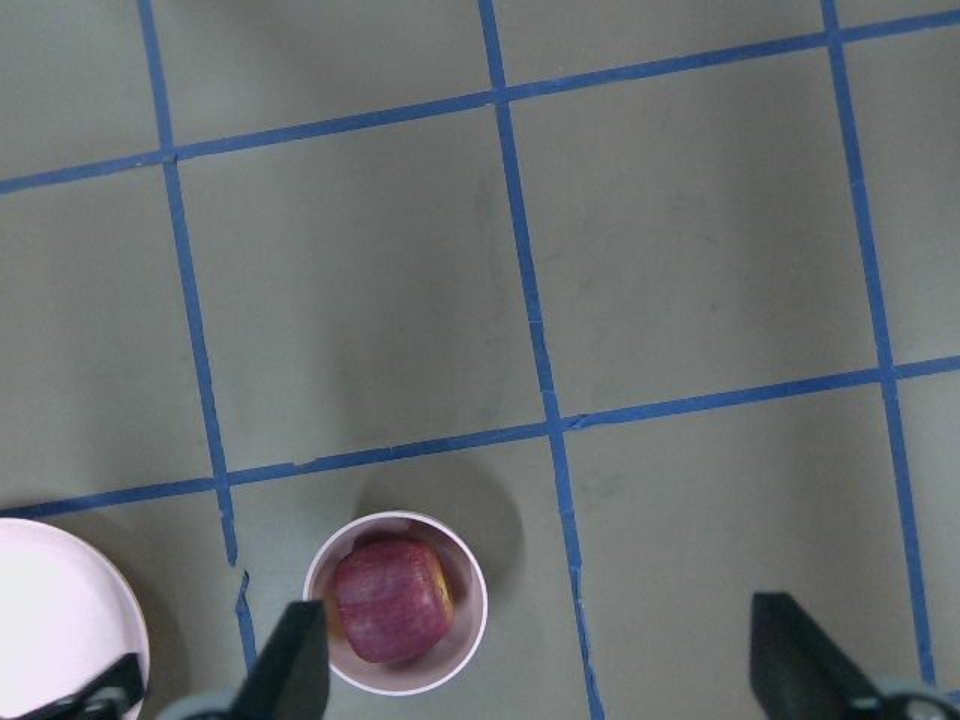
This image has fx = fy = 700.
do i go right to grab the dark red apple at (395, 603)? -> No.
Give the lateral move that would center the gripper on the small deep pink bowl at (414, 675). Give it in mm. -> 59 millimetres to the left.
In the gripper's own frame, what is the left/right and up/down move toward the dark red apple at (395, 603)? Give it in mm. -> 69 millimetres to the left, 122 millimetres down.
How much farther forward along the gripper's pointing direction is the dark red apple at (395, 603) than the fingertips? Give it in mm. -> About 264 millimetres.
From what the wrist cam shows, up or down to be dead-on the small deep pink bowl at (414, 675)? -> Down.
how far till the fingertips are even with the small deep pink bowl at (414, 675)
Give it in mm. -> About 279 millimetres.
